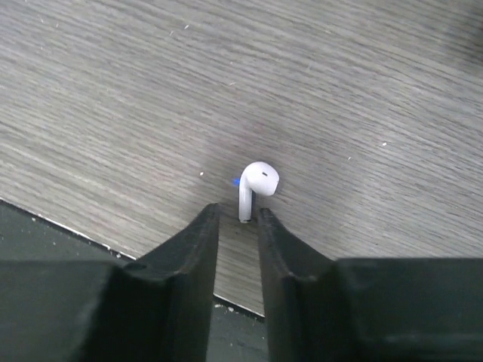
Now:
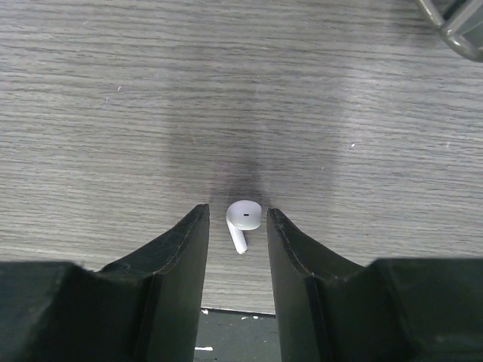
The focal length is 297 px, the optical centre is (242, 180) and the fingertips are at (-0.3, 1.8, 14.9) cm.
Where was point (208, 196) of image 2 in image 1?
[230, 153]
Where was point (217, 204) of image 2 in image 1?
[236, 164]
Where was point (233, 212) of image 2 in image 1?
[251, 170]
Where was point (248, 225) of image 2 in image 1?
[263, 187]
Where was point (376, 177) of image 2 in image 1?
[399, 184]
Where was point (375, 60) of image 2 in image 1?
[422, 71]
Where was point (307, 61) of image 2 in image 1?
[362, 54]
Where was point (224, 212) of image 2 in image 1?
[240, 173]
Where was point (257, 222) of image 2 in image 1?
[273, 189]
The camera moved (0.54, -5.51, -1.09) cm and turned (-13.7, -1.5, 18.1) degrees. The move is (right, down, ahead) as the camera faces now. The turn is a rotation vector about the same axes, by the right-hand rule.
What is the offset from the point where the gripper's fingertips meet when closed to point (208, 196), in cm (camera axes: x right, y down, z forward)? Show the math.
Same point in image 1: (230, 153)
Lens distortion: small
Without the rotation = (230, 153) rotated by (13.7, 1.5, -18.1) degrees = (218, 84)
Shift in y = 84 - 196 = -112 px
Pixels from centre = 84 - 180 = -96 px
Depth = (focal length × move down - pixels from centre × move ahead) / shift = (297 × (-5.51) - (-96) × (-1.09)) / (-112) = (-1636.47 - 104.64) / (-112) = -1741.11 / (-112) = 15.5 cm
Right of the camera = (x - centre x) × depth / focal length = (208 - 242) × 15.5 / 297 = -1.8 cm
Down from the camera = (y - centre y) × depth / focal length = (196 - 180) × 15.5 / 297 = 0.8 cm
Offset = (right, down, depth) - fingertips = (-1.8, 0.8, 15.5) - (-0.3, 1.8, 14.9) = (-1.5, -1.0, 0.6) cm
Between the fingers? maybe
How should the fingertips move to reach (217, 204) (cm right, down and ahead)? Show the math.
Same point in image 1: (236, 164)
Lens distortion: small
Without the rotation = (236, 164) rotated by (13.7, 1.5, -18.1) degrees = (227, 93)
Shift in y = 93 - 204 = -111 px
Pixels from centre = 93 - 180 = -87 px
Depth = (focal length × move down - pixels from centre × move ahead) / shift = (297 × (-5.51) - (-87) × (-1.09)) / (-111) = (-1636.47 - 94.83) / (-111) = -1731.3 / (-111) = 15.6 cm
Right of the camera = (x - centre x) × depth / focal length = (217 - 242) × 15.6 / 297 = -1.3 cm
Down from the camera = (y - centre y) × depth / focal length = (204 - 180) × 15.6 / 297 = 1.3 cm
Offset = (right, down, depth) - fingertips = (-1.3, 1.3, 15.6) - (-0.3, 1.8, 14.9) = (-1.0, -0.5, 0.7) cm
Between the fingers? maybe
